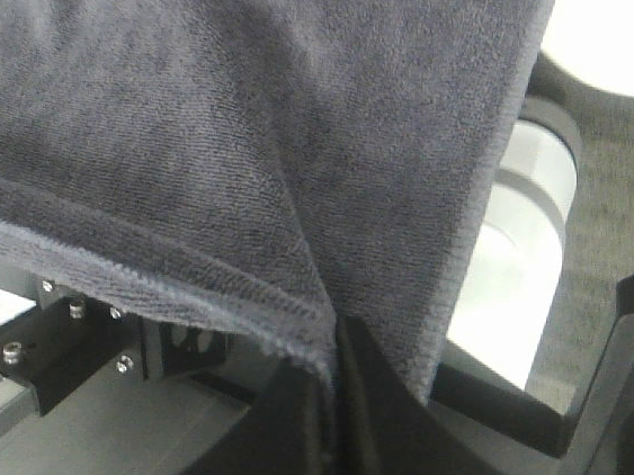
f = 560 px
Is point (198, 335) less than 0.75 metres from the camera? -> yes
depth from camera for point (491, 279)
Give it in metres. -> 0.453
What's farther from the viewpoint: point (534, 243) or point (100, 308)? -> point (534, 243)
